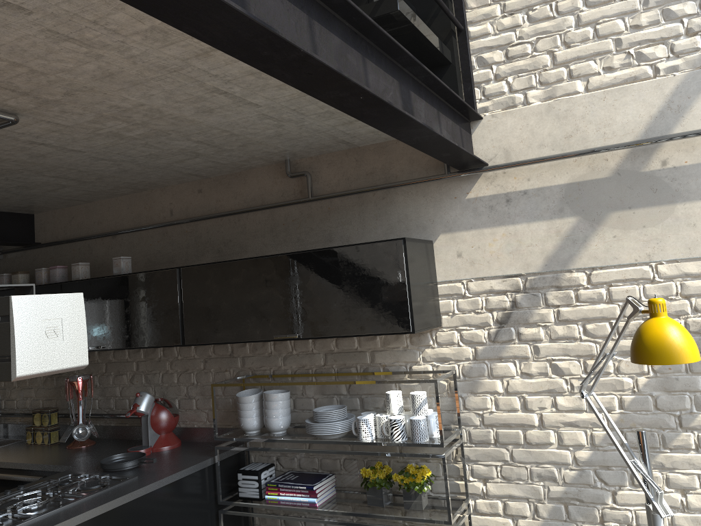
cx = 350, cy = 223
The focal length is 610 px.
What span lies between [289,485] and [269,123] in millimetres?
1760

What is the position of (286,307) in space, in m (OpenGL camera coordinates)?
(-0.31, -0.40, -2.92)

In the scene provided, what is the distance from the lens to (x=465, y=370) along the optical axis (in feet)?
9.50

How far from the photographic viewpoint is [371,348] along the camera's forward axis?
313 cm

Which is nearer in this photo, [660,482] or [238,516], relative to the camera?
[660,482]

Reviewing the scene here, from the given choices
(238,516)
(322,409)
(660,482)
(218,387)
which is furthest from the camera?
(218,387)

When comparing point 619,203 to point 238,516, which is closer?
point 619,203

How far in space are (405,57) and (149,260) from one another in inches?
95.6

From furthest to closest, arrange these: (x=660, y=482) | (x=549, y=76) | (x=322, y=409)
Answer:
(x=322, y=409), (x=549, y=76), (x=660, y=482)

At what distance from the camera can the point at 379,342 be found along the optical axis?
3107 millimetres

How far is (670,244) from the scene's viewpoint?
8.35 feet

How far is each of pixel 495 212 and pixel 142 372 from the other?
7.93 ft

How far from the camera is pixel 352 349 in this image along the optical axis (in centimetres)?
318

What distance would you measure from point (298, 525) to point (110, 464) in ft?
3.35

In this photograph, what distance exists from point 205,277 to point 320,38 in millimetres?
1856

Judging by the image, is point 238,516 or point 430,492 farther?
point 238,516

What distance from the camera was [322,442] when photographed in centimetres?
288

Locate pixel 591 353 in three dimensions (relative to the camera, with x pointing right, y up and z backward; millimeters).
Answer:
(1056, -569, -2651)

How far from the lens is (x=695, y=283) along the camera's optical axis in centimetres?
249

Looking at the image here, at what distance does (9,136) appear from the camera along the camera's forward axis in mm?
2514

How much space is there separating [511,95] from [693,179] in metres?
0.87

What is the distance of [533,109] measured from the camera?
283cm

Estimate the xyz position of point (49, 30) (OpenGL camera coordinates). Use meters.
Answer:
(-0.81, 0.52, -1.63)
